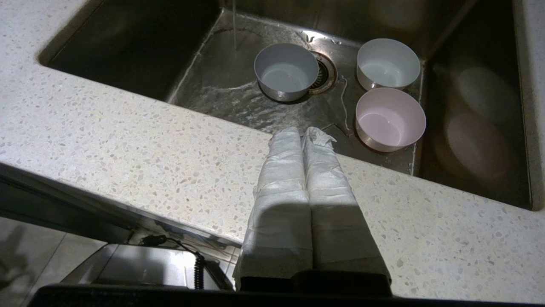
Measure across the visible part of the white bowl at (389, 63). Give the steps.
Physical size ≈ 12.3 cm
Opposite edges: (356, 64), (420, 63)
Size in pixels = √((420 - 356)² + (64 - 63)²) = 64 px
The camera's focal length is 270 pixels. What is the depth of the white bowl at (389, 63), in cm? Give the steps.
Distance from the camera = focal length · physical size / size in pixels = 270 · 12.3 / 64 = 51.9 cm
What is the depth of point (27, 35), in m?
0.28
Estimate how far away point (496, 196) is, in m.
0.28
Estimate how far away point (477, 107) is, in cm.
36.5
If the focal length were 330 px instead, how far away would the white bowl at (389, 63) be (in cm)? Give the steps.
Distance from the camera = focal length · physical size / size in pixels = 330 · 12.3 / 64 = 63.4 cm
